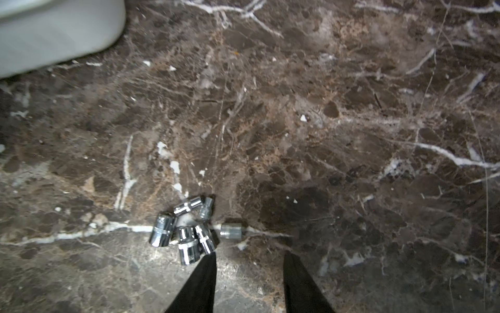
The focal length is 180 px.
Suppose a toy car drives from the white storage box located at [51, 31] straight to the photo's right side. Does it have to cross the middle of the photo? -> yes
Someone sees this photo directly on a screen. Which half, right or left, should they look at to find the chrome socket located at [164, 226]? -> left
